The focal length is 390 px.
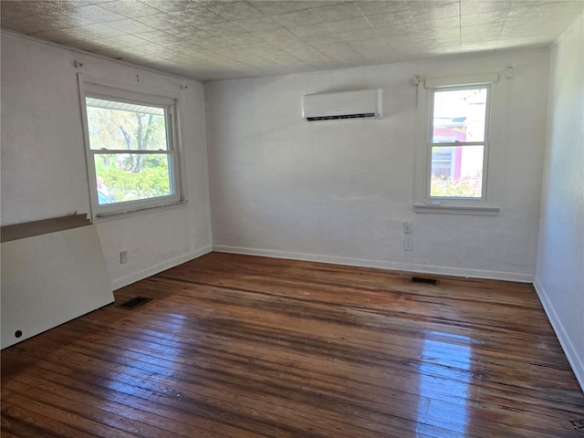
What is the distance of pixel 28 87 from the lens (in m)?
3.10

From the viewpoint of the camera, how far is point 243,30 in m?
2.95

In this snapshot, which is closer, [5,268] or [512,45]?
[5,268]

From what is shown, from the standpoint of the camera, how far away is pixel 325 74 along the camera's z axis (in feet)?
14.8

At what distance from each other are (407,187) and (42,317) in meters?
3.69

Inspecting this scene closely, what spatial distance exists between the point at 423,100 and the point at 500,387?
2947mm

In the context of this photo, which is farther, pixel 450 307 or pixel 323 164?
pixel 323 164

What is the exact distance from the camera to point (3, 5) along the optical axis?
7.87 feet

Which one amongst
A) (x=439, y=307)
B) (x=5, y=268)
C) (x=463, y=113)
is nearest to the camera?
(x=5, y=268)

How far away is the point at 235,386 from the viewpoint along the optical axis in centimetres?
229

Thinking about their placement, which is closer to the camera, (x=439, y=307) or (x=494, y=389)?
(x=494, y=389)

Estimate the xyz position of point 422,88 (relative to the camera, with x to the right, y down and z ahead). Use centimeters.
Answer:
(139, -139, 411)

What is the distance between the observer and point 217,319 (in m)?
3.24

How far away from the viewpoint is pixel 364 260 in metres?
4.67

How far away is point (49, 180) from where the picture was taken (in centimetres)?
330

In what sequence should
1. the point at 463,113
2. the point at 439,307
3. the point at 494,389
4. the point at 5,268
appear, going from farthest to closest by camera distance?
the point at 463,113 → the point at 439,307 → the point at 5,268 → the point at 494,389

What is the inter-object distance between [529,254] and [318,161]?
2481mm

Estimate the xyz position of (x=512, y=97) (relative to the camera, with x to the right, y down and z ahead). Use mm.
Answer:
(2175, -1202, 3803)

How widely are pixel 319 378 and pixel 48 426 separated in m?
1.47

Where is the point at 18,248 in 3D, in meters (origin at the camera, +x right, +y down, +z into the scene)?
(-2.10, 0.23, 2.96)

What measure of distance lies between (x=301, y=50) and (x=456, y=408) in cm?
310

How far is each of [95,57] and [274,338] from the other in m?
3.08

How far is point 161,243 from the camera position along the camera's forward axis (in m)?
4.59
